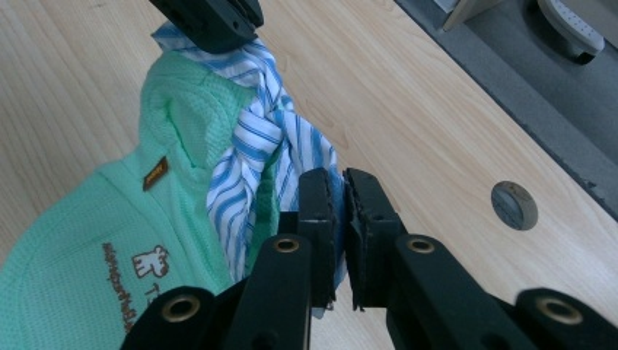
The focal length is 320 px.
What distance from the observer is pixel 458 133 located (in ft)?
1.036

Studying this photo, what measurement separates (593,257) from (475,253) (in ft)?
0.393

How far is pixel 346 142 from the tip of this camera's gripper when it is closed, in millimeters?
181

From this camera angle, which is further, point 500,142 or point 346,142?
point 500,142

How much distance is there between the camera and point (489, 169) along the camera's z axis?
0.996 ft

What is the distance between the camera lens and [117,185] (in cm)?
23.0

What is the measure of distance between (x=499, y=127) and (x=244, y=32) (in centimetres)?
30.6

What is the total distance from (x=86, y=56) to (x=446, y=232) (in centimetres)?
34.6

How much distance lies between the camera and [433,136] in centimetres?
30.8

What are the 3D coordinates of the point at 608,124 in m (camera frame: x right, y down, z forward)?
(1.110, -0.189, 1.160)

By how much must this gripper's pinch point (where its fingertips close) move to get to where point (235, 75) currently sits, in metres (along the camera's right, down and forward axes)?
(-0.040, -0.051, 0.023)

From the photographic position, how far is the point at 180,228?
0.217 metres

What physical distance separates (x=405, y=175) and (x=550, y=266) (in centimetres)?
14.6

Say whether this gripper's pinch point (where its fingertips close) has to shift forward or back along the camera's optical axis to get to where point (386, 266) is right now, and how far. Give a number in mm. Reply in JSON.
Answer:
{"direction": "back", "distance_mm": 37}

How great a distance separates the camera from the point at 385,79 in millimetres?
328

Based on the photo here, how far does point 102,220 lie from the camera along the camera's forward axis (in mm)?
219

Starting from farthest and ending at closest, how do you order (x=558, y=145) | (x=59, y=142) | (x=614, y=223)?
(x=558, y=145) → (x=614, y=223) → (x=59, y=142)

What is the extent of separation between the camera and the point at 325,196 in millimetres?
84

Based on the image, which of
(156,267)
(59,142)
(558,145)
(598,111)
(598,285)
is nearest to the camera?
(156,267)

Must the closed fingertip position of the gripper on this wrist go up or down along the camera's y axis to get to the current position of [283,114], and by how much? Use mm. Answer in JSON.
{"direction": "up", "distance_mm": 29}

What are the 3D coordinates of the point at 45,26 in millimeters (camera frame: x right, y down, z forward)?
(-232, -132, 278)

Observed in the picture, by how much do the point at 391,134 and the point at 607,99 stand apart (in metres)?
1.440

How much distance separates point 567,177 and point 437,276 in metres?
0.353

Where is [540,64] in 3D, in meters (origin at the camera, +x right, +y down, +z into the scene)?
(0.921, -0.440, 1.243)

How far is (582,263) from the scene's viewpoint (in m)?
0.279

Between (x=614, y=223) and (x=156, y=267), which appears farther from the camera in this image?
(x=614, y=223)

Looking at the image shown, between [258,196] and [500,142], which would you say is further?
[500,142]
